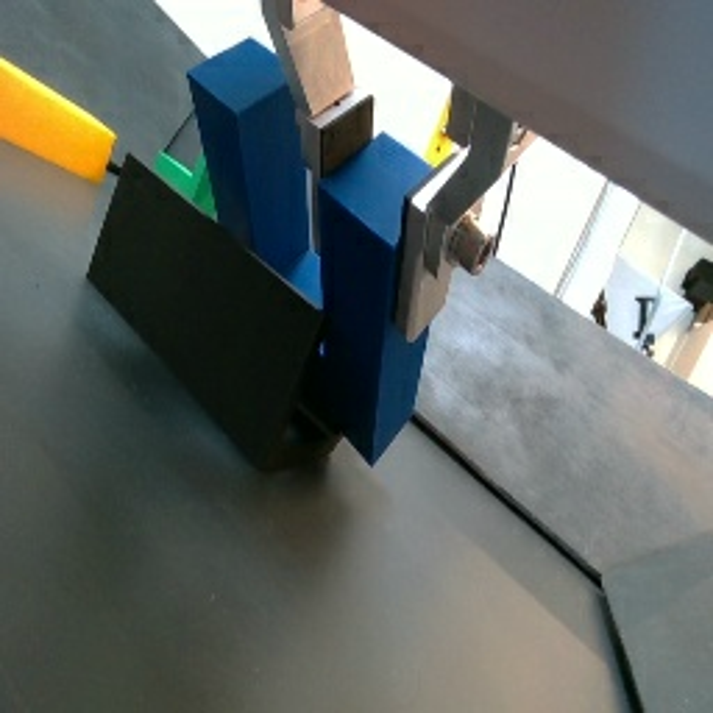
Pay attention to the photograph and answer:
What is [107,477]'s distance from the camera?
0.109m

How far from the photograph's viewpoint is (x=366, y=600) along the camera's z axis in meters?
0.133

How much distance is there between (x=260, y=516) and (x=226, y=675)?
52mm

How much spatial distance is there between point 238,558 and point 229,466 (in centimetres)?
3.7

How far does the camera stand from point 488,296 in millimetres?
450

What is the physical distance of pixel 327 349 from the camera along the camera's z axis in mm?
171

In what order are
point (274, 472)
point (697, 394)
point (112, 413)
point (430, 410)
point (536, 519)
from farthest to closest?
1. point (697, 394)
2. point (430, 410)
3. point (536, 519)
4. point (274, 472)
5. point (112, 413)

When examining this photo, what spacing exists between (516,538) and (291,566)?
209mm

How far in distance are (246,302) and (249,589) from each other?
83 millimetres

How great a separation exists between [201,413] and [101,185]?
0.305 metres

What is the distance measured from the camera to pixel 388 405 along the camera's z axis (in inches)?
6.77

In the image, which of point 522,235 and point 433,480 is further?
point 522,235

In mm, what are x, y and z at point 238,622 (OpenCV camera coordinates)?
(-25, 44, 98)

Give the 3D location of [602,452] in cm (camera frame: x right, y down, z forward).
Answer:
(21.4, 5.9, 36.4)

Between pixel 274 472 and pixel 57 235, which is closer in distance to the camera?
pixel 274 472

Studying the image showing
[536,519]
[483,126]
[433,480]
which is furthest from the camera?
[536,519]

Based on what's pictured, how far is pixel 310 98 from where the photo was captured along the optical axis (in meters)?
0.125

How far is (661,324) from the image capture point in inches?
97.20

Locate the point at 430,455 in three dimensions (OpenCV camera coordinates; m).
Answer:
(0.062, 0.054, 0.327)

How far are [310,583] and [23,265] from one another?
0.151 metres

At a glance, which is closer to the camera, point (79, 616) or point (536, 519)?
point (79, 616)

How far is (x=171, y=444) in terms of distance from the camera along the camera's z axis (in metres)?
0.138

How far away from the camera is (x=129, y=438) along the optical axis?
5.01 inches
